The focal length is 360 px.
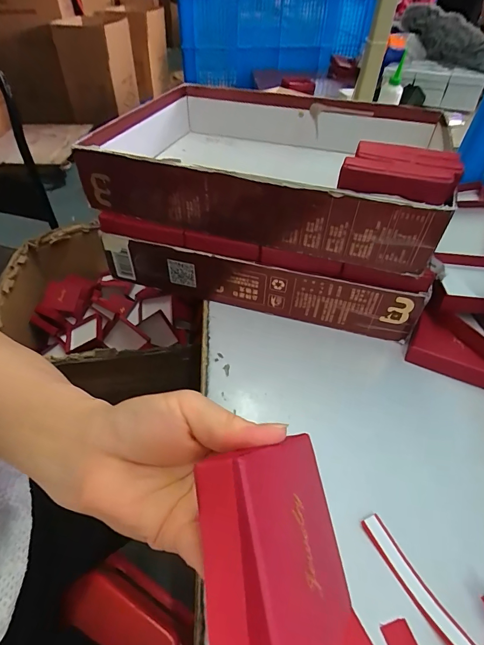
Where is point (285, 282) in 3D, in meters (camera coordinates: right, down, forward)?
(0.050, -0.046, 0.421)

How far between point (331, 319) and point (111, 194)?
300 millimetres

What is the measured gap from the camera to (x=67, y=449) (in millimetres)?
183

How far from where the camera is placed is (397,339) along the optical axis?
43.0 centimetres

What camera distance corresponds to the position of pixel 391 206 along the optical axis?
1.077 ft

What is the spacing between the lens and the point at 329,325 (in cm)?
44.7

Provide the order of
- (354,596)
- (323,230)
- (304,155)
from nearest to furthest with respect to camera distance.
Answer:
1. (354,596)
2. (323,230)
3. (304,155)

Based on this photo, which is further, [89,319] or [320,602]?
[89,319]

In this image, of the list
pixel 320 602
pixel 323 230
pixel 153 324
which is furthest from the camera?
pixel 153 324

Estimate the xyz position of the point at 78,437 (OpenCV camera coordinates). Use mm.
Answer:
(-84, 59, 180)

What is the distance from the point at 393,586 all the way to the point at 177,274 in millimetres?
381

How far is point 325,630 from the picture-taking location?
0.491ft

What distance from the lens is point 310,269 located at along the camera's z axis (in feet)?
1.321

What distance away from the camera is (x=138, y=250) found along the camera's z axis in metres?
0.459

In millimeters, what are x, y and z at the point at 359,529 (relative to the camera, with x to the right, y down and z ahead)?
(94, 166, 284)

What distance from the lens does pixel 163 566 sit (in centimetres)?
72.3

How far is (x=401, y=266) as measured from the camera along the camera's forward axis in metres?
0.363

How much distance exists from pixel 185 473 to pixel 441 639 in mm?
221

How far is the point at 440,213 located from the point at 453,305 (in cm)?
12.2

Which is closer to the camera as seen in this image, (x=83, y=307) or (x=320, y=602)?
(x=320, y=602)

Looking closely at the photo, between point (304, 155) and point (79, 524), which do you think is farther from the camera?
point (304, 155)

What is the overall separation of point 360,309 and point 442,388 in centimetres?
11.9

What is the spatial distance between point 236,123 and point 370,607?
25.73 inches
